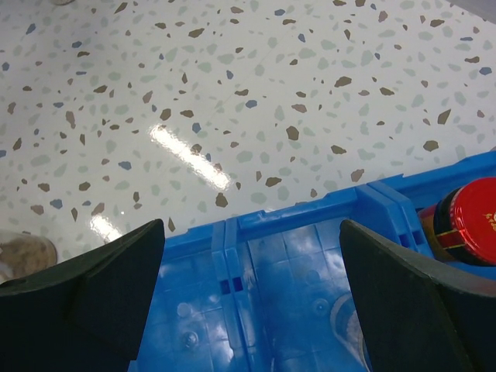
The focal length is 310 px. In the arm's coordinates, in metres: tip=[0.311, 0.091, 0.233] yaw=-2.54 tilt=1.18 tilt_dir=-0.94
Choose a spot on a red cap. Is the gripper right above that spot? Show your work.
Red cap: pixel (473, 211)
Spot straight below the gripper: (267, 261)
Error right in the image ≈ 0.156 m
Error up in the image ≈ 0.025 m
Image right, in the arm's axes = (cos(yaw), sin(yaw)) = (cos(-2.54), sin(-2.54)) = (-0.824, -0.566)
Image up, in the arm's axes = (-sin(yaw), cos(yaw)) = (0.566, -0.824)
Move = error right × image right + error up × image up = 0.156 × (-0.824, -0.566) + 0.025 × (0.566, -0.824) = (-0.114, -0.109) m
New position = tip + move = (0.311, 0.091) + (-0.114, -0.109) = (0.197, -0.018) m
Distance to move = √((-0.114)² + (-0.109)²) = 0.158 m
Lined up (within 0.02 m)? 0.158 ≥ 0.02, so no
